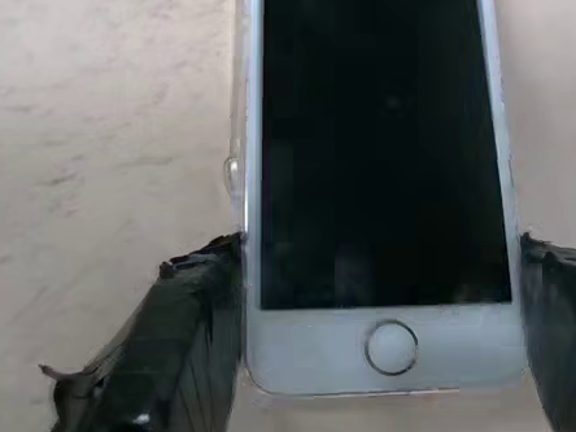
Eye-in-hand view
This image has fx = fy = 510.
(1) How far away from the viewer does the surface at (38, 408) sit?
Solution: I'd say 113 mm.
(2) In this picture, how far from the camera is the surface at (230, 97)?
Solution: Looks like 126 mm.
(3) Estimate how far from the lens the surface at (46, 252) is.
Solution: I'd estimate 119 mm.
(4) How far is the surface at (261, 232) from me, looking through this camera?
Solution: Around 102 mm.
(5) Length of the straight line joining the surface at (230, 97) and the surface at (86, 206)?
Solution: My estimate is 42 mm.
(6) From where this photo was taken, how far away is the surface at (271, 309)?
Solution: It's 98 mm away.
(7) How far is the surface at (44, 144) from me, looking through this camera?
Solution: Approximately 124 mm.
